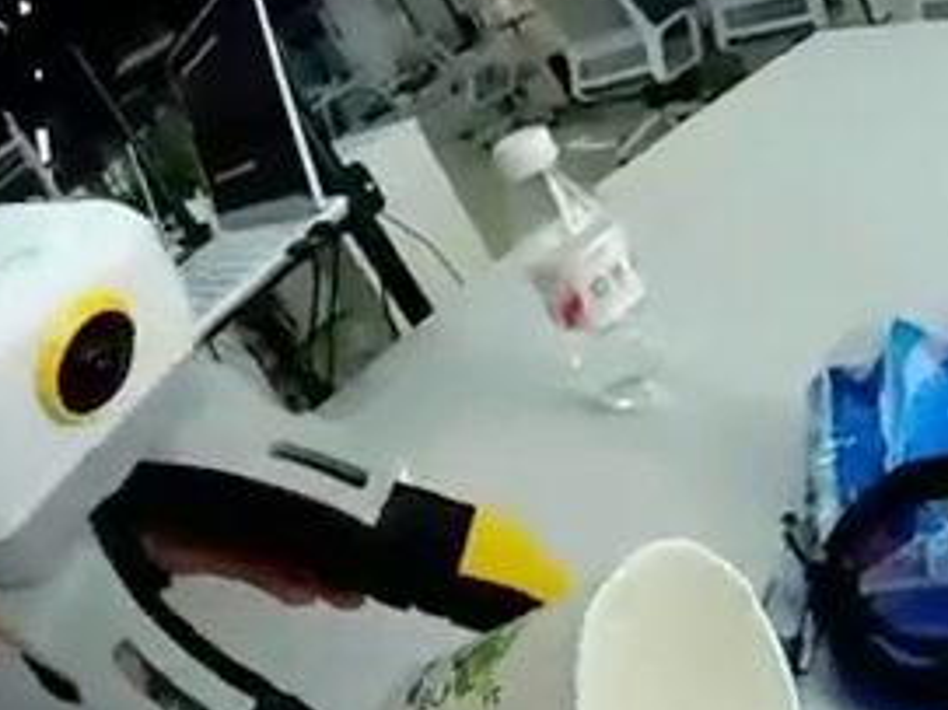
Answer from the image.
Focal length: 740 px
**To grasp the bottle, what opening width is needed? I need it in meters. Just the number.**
0.057

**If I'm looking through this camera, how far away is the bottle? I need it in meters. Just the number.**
0.388

